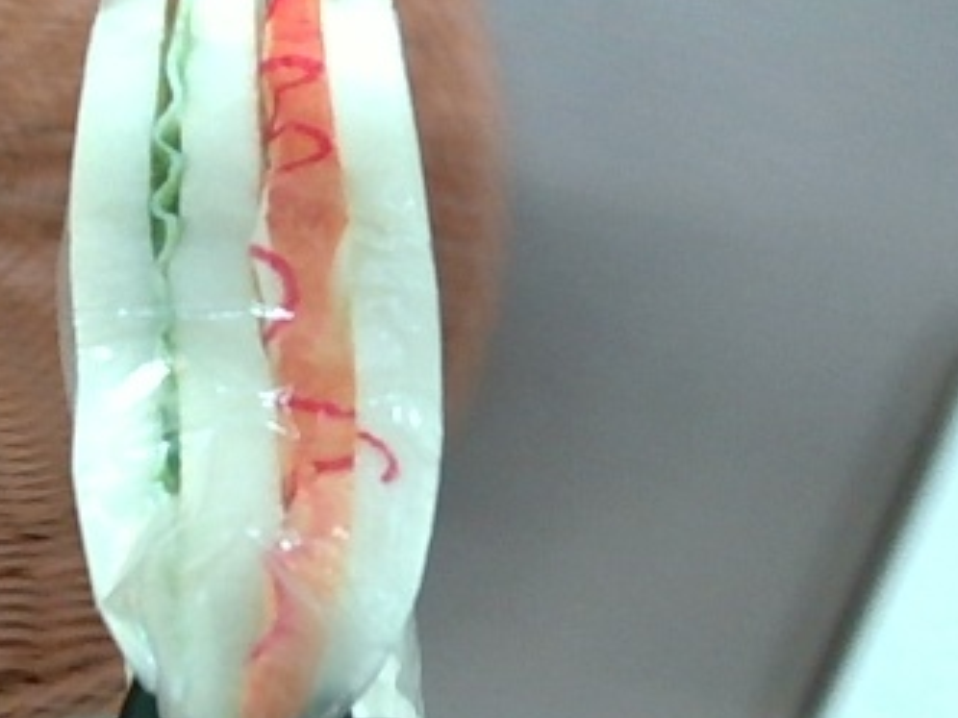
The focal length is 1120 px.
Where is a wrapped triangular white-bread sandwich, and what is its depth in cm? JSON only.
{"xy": [255, 474], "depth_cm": 12.9}
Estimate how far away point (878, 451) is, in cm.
32.5
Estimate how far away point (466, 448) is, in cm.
32.8
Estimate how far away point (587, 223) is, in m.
0.309
